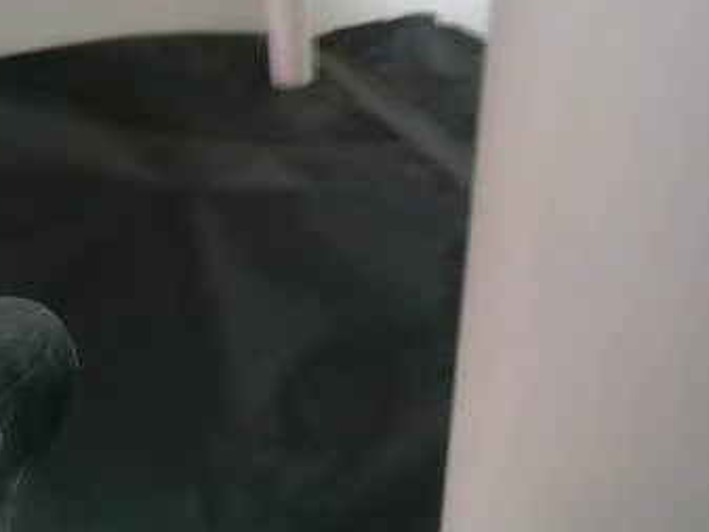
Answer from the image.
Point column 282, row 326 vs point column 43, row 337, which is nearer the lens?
Point column 43, row 337.
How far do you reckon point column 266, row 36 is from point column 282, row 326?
384 millimeters.
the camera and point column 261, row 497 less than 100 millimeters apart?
No.
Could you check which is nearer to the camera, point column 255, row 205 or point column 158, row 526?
Point column 158, row 526.
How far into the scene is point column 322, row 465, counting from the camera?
214 millimeters.
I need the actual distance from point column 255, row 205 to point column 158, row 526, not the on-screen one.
174 millimeters.
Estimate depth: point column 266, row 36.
603 millimeters.
